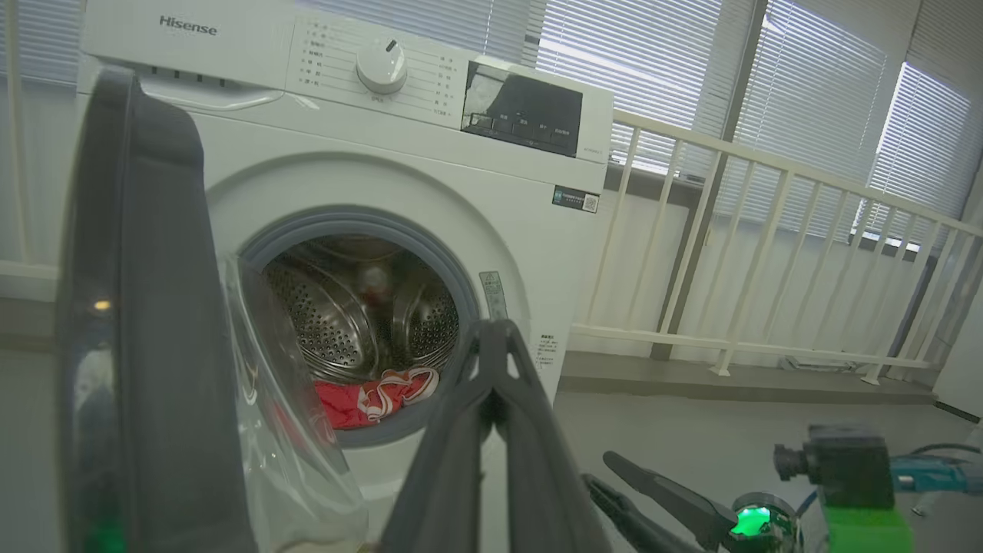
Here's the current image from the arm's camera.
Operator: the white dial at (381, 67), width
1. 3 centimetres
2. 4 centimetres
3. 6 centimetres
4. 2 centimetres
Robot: 3
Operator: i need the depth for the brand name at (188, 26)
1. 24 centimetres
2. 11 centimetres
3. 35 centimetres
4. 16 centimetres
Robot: 3
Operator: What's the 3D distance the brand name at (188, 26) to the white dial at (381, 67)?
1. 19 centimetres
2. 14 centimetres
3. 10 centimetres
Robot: 1
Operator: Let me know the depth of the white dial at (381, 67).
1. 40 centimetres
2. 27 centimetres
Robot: 1
